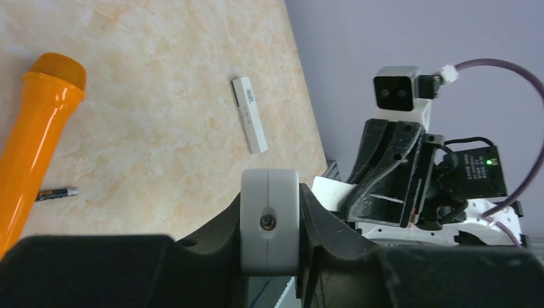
Need depth of the point at (509, 99) from the camera. (Unit: inches)
=> about 26.2in
Need depth of the point at (203, 40) from the camera. (Unit: inches)
=> about 19.2in
Need depth of the point at (20, 134) from the camera. (Unit: inches)
=> about 9.6in
Need depth of the point at (342, 160) from the camera. (Unit: inches)
=> about 37.1in
Need depth of the point at (194, 201) from the camera. (Unit: inches)
=> about 17.1in
Need depth of the point at (240, 226) from the camera. (Unit: inches)
=> about 3.7in
Compute the depth of the point at (120, 35) in camera coordinates. (Unit: inches)
=> about 14.2in
